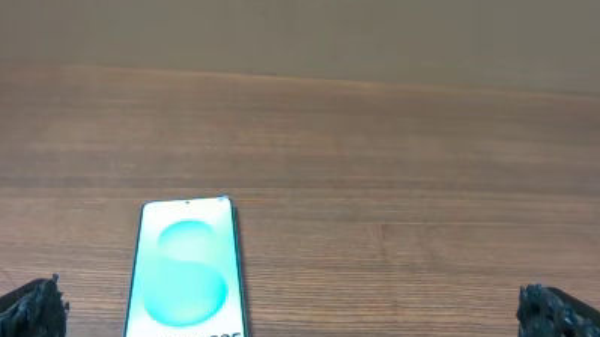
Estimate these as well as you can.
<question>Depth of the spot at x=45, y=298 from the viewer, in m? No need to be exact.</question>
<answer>0.09</answer>
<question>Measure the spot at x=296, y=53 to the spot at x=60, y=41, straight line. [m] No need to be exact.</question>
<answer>0.29</answer>
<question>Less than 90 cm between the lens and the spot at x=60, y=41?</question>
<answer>yep</answer>
